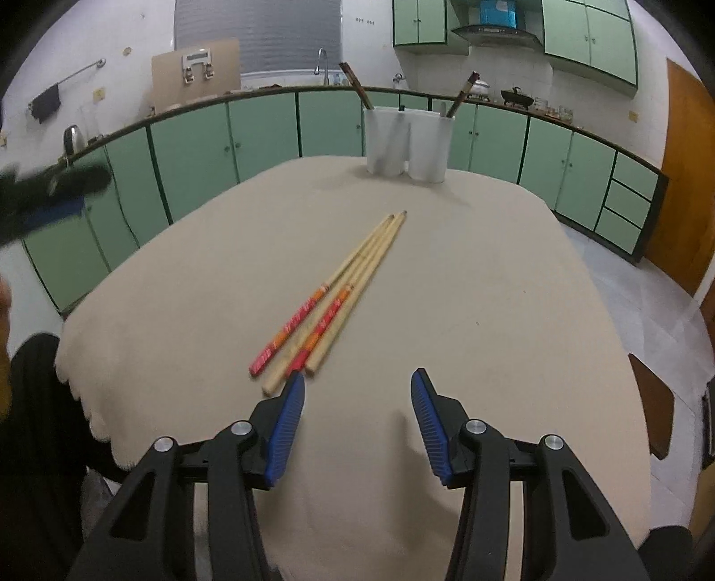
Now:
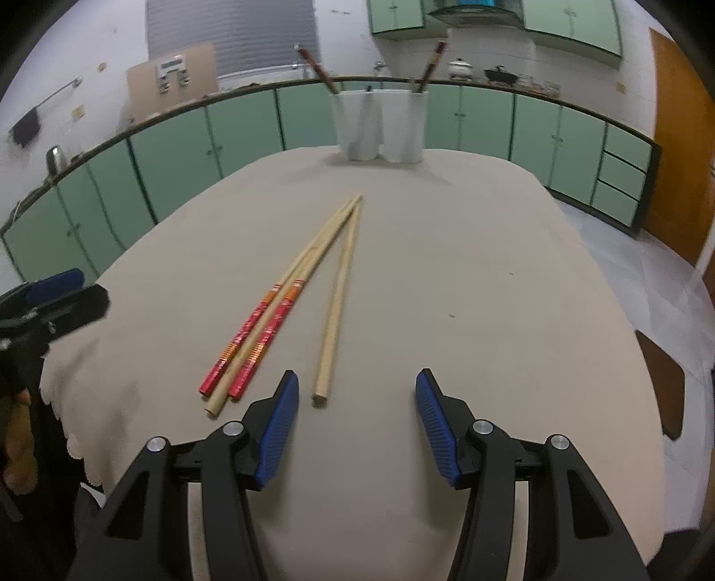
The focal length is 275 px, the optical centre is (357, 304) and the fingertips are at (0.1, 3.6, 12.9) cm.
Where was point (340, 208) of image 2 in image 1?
[380, 222]
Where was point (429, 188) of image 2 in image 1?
[451, 208]
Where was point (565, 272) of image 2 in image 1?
[570, 296]
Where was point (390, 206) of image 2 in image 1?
[420, 224]
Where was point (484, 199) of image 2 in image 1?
[503, 224]
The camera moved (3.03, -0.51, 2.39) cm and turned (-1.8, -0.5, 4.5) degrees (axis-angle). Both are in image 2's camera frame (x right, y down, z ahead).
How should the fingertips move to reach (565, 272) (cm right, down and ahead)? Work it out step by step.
Match in image 1: (570, 296)
Lens distortion: too large to triangulate
Estimated depth ≈ 18.0 cm
Right of the camera ≈ 17.4 cm
Down from the camera ≈ -2.6 cm
Offset = (right, down, depth) - fingertips = (17.4, -2.6, 18.0) - (0.1, 3.6, 12.9) = (17.3, -6.2, 5.1) cm
Would the fingertips close on that exact spot? no
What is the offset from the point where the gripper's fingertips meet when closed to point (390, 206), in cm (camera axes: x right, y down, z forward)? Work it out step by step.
Match in image 1: (420, 224)
Lens distortion: small
Corrected for the turn = (420, 224) rotated by (1.8, 0.5, -4.5) degrees = (416, 210)
Disparity in x = 416 - 390 = 26 px
Pixels from centre = 416 - 357 = 59 px
Depth = (focal length * move right - pixels from centre * move ahead) / disparity = (275 * 3.03 - 59 * 2.39) / 26 = (833.25 - 141.01) / 26 = 692.24 / 26 = 26.6 cm
Right of the camera ≈ 3.4 cm
Down from the camera ≈ -9.9 cm
Offset = (right, down, depth) - fingertips = (3.4, -9.9, 26.6) - (0.1, 3.6, 12.9) = (3.3, -13.5, 13.7) cm
Would the fingertips close on that exact spot? no
